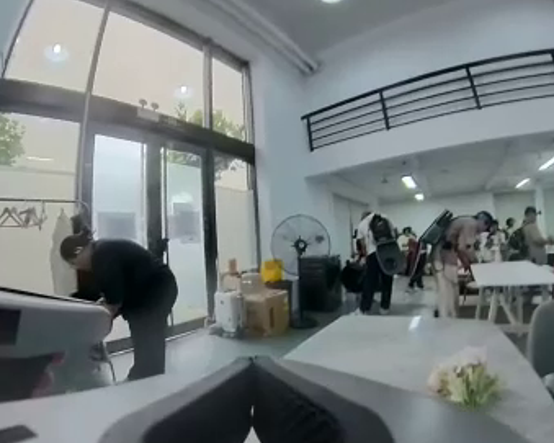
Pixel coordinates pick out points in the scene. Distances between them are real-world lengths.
From pixel column 41, row 151 to pixel column 272, row 286 it is three hundred twenty-nine centimetres.
Relative to the camera, pixel column 299, row 226 sits at a depth of three hundred twenty-nine centimetres.
The estimated depth of pixel column 66, row 71 from the camera is one hundred ninety-six centimetres.
Pixel column 239, row 228 is farther from the camera than pixel column 107, row 152 by one hundred forty-six centimetres.
The distance from the camera to pixel column 41, row 151 comes out to one hundred seventy-six centimetres.
The photo places pixel column 272, row 286 at a depth of three hundred fifty-four centimetres.
The estimated depth of pixel column 298, row 234 from the camera is three hundred thirty-two centimetres.
